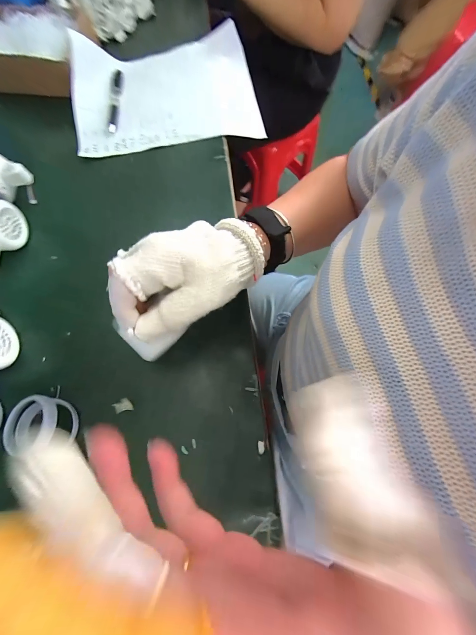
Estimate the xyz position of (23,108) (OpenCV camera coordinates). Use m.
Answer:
(-0.369, -0.358, 0.441)

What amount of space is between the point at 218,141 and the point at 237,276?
304 millimetres

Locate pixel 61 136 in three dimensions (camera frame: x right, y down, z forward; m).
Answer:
(-0.280, -0.287, 0.409)

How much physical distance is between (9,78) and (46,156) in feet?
0.495

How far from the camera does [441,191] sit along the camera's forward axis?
153 mm

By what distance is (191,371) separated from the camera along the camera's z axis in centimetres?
30.2

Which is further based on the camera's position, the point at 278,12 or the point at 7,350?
the point at 278,12

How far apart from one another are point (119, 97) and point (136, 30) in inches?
7.98

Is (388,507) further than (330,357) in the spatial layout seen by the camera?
No

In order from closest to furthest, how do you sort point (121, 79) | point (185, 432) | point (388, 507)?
point (388, 507)
point (185, 432)
point (121, 79)

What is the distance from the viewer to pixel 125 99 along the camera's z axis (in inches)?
17.05

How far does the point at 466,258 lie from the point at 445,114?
8.8cm

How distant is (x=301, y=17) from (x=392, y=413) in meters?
0.785

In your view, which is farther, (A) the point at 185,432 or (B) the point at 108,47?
(B) the point at 108,47

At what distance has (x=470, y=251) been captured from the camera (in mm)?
140

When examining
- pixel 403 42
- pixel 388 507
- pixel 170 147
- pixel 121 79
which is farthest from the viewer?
pixel 403 42

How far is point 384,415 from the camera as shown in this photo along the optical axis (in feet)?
0.529

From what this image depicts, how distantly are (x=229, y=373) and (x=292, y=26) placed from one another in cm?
75.4

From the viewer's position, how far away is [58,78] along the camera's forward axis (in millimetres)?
407

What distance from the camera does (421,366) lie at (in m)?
0.153

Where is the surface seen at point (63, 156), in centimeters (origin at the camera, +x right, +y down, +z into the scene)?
(-26.7, -24.5, 39.3)

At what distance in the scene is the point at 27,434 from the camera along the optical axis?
25.4cm

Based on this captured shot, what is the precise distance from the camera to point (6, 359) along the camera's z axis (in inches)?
11.10
